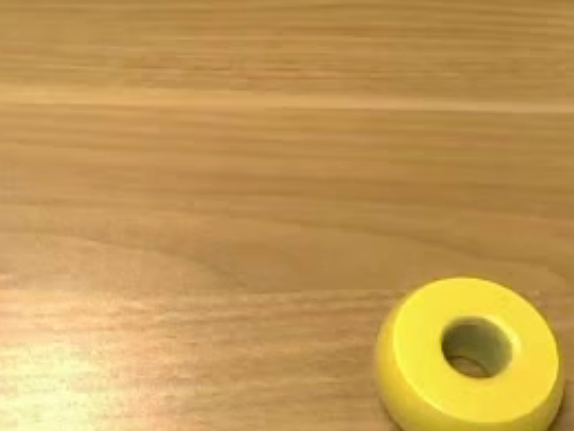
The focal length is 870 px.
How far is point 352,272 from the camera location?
10.28 inches

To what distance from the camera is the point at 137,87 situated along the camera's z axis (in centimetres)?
31.2

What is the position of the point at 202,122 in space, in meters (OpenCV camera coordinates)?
(-0.030, -0.033, 0.301)

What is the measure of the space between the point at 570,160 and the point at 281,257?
108 millimetres

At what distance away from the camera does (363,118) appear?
305mm

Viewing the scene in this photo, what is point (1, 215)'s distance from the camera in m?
0.271

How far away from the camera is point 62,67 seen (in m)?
0.317

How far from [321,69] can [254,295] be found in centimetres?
10.4

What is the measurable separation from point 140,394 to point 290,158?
9.6 cm

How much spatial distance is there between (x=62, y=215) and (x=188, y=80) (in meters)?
0.073

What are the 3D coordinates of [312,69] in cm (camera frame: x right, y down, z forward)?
(0.9, -5.5, 32.1)

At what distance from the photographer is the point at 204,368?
23.9 cm

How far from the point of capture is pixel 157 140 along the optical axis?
294mm

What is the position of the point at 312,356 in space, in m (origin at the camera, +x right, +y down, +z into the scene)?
(0.007, 0.038, 0.242)

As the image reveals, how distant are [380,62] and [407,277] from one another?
100mm

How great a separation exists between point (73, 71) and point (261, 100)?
0.071 m

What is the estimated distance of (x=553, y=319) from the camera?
0.252 meters

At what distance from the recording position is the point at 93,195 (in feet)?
0.911
